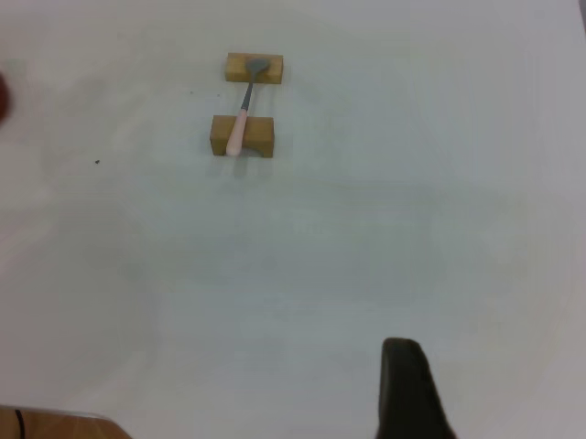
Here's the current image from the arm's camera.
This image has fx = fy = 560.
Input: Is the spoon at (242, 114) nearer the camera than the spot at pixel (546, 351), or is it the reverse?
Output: Depth-wise, of the spoon at (242, 114) and the spot at pixel (546, 351), the nearer is the spot at pixel (546, 351).
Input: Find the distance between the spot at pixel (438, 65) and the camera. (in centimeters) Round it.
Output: In this image, the depth of the spot at pixel (438, 65) is roughly 62 cm.
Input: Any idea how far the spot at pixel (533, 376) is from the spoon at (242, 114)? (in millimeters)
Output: The Euclidean distance from the spot at pixel (533, 376) to the spoon at (242, 114) measures 349 mm.
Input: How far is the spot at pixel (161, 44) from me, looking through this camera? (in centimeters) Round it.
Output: The depth of the spot at pixel (161, 44) is 64 cm.
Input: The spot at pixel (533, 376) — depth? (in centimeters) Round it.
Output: The spot at pixel (533, 376) sits 46 cm from the camera.
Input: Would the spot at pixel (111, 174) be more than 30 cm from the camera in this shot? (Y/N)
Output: Y.
